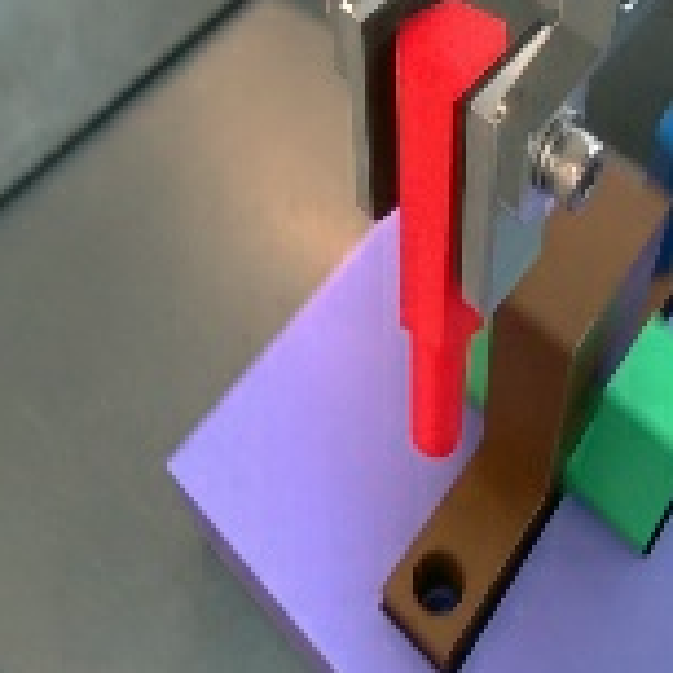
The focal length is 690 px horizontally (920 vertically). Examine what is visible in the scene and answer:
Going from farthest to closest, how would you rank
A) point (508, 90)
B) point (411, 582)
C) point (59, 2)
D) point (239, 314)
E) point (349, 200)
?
point (59, 2) → point (349, 200) → point (239, 314) → point (411, 582) → point (508, 90)

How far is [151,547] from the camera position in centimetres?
33.2

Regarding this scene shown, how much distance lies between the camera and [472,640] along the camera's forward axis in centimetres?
24.3

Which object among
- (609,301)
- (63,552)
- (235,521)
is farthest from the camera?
(63,552)

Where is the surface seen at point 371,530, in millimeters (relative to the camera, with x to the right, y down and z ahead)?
(14, 56, 264)

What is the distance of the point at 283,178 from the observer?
0.43 m

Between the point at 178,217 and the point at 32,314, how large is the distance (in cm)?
9.1

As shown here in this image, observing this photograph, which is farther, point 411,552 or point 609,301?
point 411,552

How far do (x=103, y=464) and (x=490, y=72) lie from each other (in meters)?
0.29

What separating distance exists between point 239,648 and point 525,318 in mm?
178

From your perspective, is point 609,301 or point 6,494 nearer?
point 609,301

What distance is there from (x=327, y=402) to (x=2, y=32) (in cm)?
30.7

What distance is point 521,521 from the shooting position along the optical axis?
24.6cm

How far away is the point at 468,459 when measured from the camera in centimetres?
27.2

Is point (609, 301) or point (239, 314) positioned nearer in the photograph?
point (609, 301)

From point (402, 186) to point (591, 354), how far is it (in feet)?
0.33

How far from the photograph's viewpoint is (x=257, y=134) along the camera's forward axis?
45.6 centimetres

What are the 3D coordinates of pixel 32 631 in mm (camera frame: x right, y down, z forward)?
(-137, 100, 320)

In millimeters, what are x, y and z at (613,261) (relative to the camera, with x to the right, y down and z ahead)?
(87, -18, 208)

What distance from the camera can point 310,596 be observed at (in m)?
0.26

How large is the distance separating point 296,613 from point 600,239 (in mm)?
146

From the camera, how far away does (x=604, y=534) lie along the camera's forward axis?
0.25 meters

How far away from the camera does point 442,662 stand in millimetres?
229
